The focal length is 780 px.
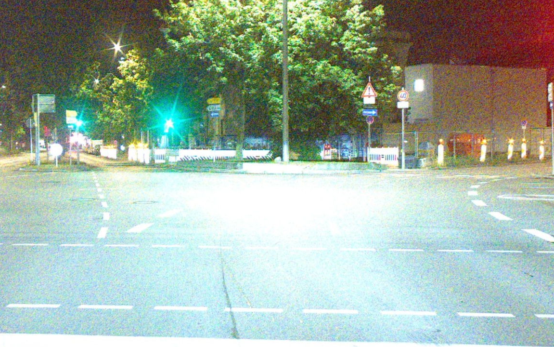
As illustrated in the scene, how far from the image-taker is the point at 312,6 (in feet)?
145

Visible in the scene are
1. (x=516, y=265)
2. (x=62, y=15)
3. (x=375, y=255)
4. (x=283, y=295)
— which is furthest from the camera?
(x=62, y=15)

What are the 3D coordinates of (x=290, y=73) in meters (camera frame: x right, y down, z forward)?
(0.84, -5.78, 46.81)

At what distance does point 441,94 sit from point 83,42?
1386 inches

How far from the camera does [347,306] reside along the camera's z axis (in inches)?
297

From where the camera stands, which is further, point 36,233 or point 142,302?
point 36,233

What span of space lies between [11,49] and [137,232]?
48.9 m

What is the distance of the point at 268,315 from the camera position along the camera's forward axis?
694cm

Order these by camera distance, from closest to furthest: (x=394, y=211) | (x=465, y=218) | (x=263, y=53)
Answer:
(x=465, y=218)
(x=394, y=211)
(x=263, y=53)

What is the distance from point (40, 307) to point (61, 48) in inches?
2111

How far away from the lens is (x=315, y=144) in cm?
4919

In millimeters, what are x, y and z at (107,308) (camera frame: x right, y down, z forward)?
(-1580, 1195, 7194)

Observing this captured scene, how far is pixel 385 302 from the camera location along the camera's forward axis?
7.64m

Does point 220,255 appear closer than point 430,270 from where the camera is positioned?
No

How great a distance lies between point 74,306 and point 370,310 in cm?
276

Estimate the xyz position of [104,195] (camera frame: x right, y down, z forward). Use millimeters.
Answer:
(-4965, 611, 22169)

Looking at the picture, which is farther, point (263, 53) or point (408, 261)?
point (263, 53)

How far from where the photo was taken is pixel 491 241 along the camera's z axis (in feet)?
40.6

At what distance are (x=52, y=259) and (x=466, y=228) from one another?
7259 mm

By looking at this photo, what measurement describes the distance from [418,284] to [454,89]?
7089cm

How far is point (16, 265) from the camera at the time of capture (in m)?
9.63

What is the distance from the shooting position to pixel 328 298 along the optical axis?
774cm

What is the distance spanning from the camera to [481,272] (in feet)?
31.0
